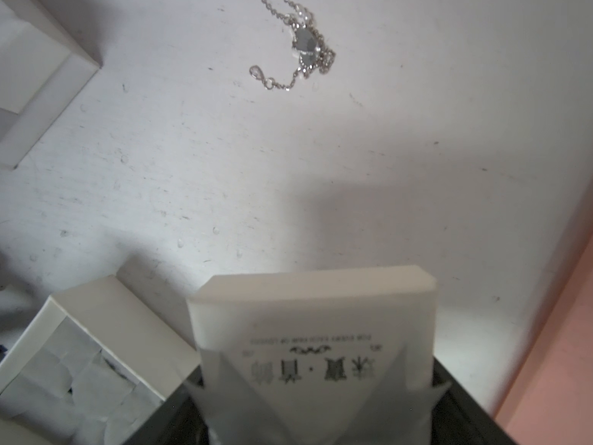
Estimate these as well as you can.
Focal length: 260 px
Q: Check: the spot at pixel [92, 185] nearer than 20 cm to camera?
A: Yes
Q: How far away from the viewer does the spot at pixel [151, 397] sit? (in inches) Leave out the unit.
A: 5.2
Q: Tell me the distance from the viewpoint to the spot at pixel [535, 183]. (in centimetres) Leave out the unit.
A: 11.9
